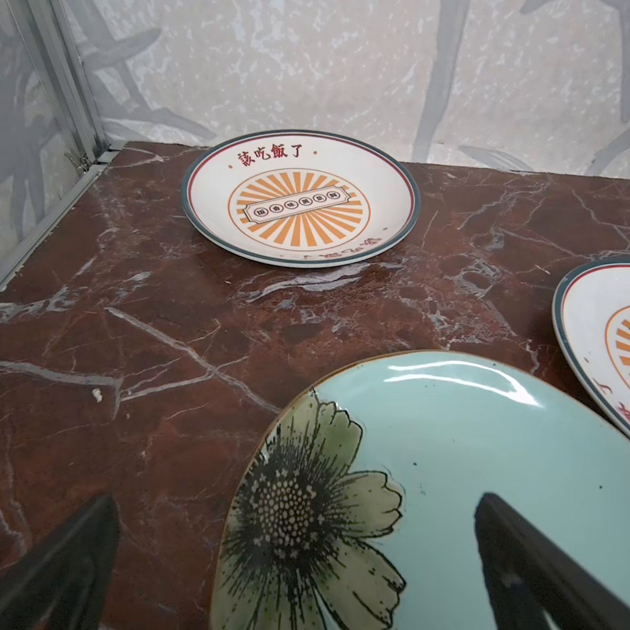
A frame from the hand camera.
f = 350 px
range to the pale green flower plate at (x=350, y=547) from gripper tips:
6.7cm.
